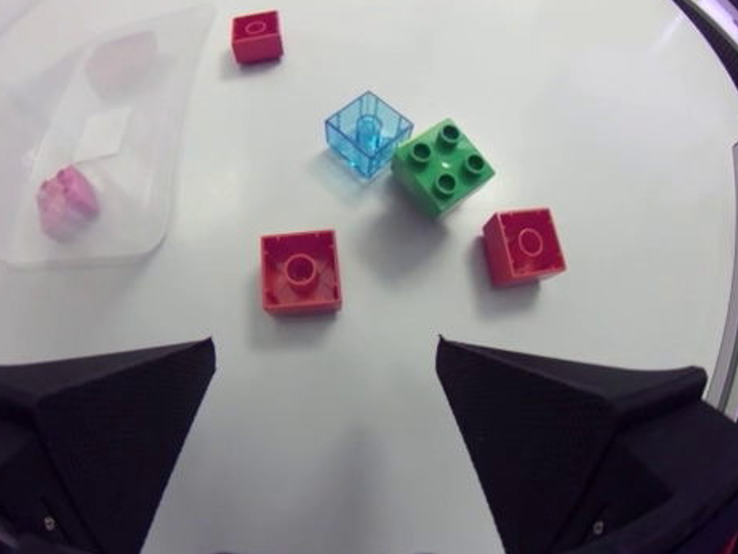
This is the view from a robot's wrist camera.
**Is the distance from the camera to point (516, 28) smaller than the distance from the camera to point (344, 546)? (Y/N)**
N.

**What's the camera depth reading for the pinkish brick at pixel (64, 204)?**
15.0 cm.

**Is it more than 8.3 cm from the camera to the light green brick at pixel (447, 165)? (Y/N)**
Y.

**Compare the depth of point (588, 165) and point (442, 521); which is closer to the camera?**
Point (442, 521).

